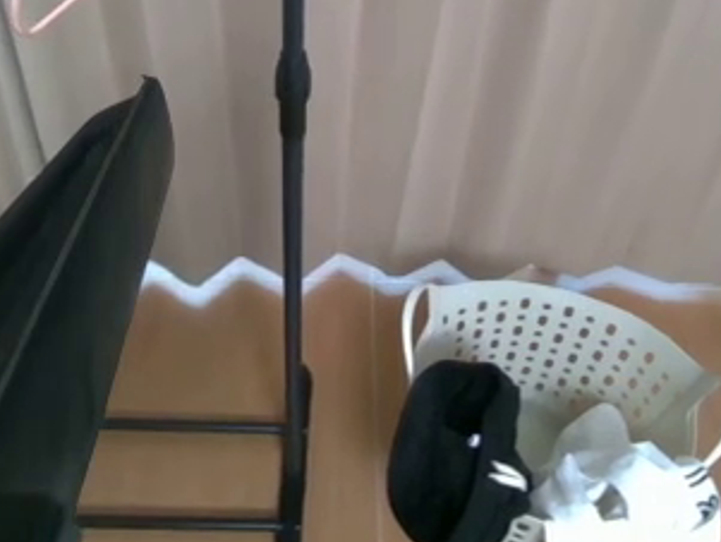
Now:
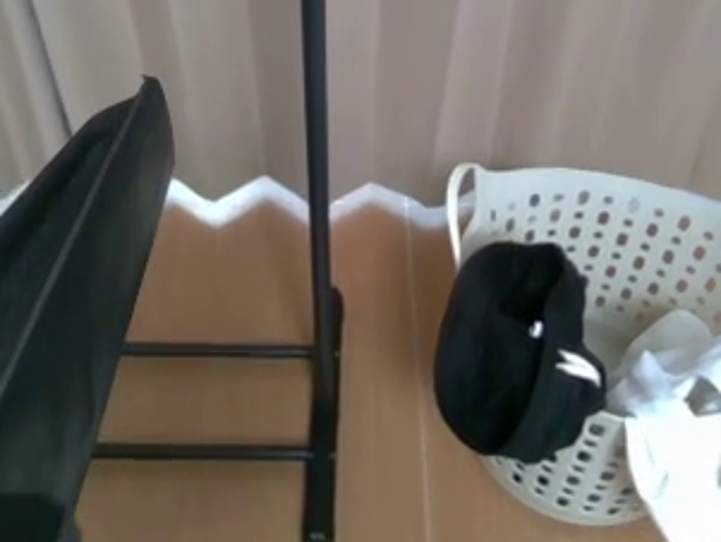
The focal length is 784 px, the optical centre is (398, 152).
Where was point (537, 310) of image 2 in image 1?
[476, 423]
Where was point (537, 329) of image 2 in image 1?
[475, 441]
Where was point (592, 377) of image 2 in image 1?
[519, 485]
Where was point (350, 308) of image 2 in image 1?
[318, 384]
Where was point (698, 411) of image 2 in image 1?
[605, 515]
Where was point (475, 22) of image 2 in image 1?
[434, 137]
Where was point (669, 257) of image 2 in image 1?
[598, 356]
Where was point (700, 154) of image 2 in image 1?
[637, 236]
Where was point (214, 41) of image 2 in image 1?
[199, 148]
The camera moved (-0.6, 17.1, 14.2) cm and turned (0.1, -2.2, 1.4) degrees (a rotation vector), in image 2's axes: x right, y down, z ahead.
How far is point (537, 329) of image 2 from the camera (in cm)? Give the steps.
Match in image 1: (475, 441)
Lens distortion: small
With the camera's turn undone = (475, 441) rotated by (-0.1, 2.2, -1.4) degrees = (513, 442)
Disparity in y = 442 − 329 = 113 px
Pixels from centre = 442 − 152 = 290 px
Depth = (focal length × move down − pixels from centre × move ahead) ÷ disparity = (784 × 17.1 − 290 × 14.2) ÷ 113 = (13406.4 − 4118) ÷ 113 = 9288.4 ÷ 113 = 82.2 cm
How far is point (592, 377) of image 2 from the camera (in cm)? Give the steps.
Match in image 1: (519, 485)
Lens distortion: small
With the camera's turn undone = (519, 485) rotated by (-0.1, 2.2, -1.4) degrees = (558, 485)
Disparity in y = 485 − 377 = 108 px
Pixels from centre = 485 − 152 = 333 px
Depth = (focal length × move down − pixels from centre × move ahead) ÷ disparity = (784 × 17.1 − 333 × 14.2) ÷ 108 = (13406.4 − 4728.6) ÷ 108 = 8677.8 ÷ 108 = 80.3 cm
